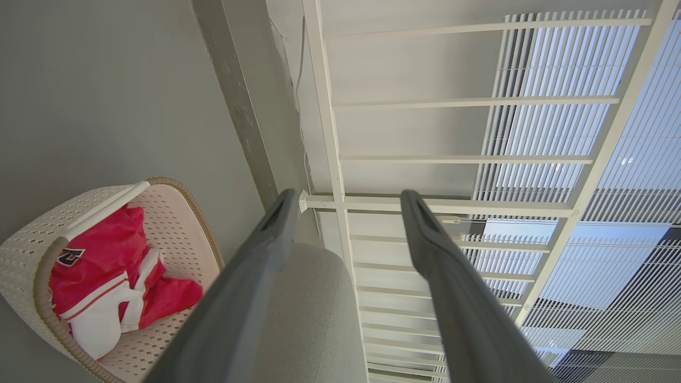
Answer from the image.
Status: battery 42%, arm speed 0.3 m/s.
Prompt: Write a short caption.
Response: A gripper reaches into a room with a basket of red and white fabric, a pale metal frame and windows with blinds.

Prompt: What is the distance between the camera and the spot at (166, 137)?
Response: 51.8 cm or so.

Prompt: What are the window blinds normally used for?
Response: They are used to control light and give privacy.

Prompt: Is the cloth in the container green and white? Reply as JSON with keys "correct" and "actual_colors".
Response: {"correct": false, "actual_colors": ["red", "white"]}

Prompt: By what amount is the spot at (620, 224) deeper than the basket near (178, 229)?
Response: 53.6 cm.

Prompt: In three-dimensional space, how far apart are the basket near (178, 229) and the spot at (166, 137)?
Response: The distance is about 20.1 cm.

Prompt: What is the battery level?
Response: The battery level is 42%.

